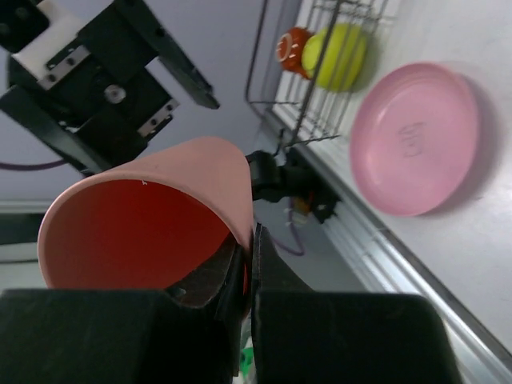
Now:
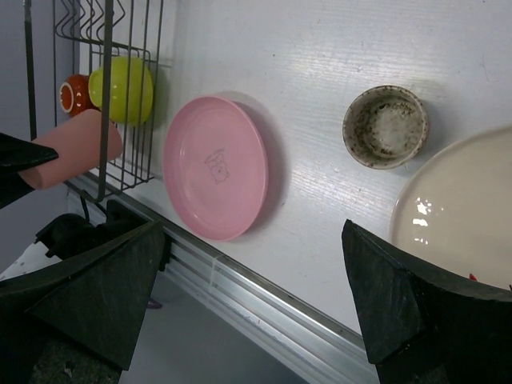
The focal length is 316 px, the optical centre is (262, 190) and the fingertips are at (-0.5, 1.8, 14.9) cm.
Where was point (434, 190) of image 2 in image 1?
out of view
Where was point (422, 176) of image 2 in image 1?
out of view
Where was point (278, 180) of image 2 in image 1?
[481, 170]
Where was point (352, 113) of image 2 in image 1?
out of view
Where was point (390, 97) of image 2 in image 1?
out of view
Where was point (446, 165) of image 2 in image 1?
out of view
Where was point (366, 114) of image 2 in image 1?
out of view
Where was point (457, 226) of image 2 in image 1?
out of view
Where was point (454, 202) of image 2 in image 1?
out of view
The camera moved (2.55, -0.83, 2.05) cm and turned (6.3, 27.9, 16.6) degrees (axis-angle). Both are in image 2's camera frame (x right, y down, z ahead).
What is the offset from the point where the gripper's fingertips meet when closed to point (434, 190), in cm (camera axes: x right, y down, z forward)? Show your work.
Same point in image 1: out of view, so can't triangulate
Depth ≈ 28.5 cm
Right of the camera ≈ 15.7 cm
Down from the camera ≈ 0.0 cm
Offset = (right, down, depth) - fingertips = (15.7, 0.0, 28.5) - (-0.5, 1.8, 14.9) = (16.2, -1.8, 13.6) cm
If I closed now, would that point be between the fingertips? no
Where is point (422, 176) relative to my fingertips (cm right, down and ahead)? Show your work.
Same point in image 1: out of view, so can't triangulate
Depth ≈ 28.9 cm
Right of the camera ≈ 14.8 cm
Down from the camera ≈ -1.3 cm
Offset = (right, down, depth) - fingertips = (14.8, -1.3, 28.9) - (-0.5, 1.8, 14.9) = (15.3, -3.1, 14.0) cm
If I closed now, would that point be between the fingertips? no
